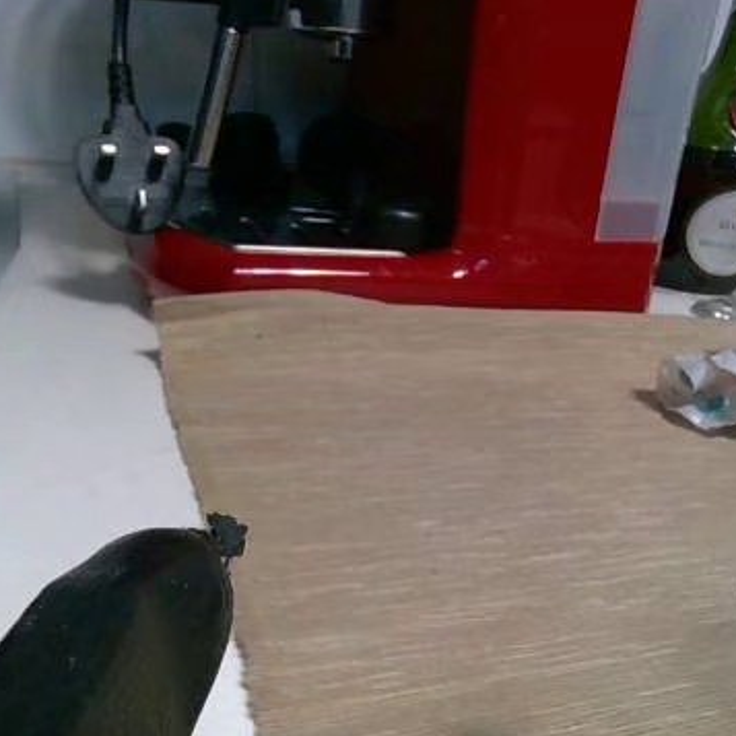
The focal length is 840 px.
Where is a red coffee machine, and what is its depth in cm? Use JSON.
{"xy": [493, 157], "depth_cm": 36.9}
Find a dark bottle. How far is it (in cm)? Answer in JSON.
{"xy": [718, 209], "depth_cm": 52.6}
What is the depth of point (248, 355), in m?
0.336
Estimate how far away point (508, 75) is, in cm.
35.2
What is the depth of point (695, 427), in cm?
32.6
